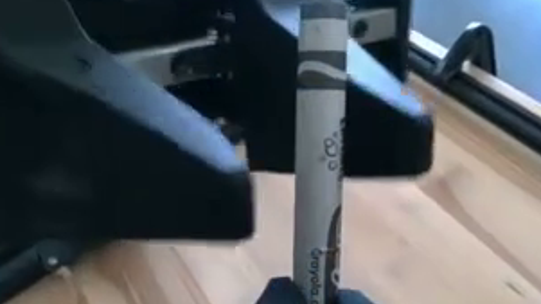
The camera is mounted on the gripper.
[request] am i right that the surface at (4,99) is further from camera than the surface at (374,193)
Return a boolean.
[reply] false
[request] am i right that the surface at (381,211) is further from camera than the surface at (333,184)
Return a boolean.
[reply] true
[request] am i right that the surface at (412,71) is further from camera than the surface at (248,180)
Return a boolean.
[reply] true
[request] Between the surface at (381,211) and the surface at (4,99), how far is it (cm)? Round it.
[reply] 44 cm
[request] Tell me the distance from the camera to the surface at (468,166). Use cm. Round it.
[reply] 52 cm
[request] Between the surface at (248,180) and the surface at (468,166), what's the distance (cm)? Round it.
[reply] 47 cm
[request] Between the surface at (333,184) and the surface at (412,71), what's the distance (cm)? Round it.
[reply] 55 cm
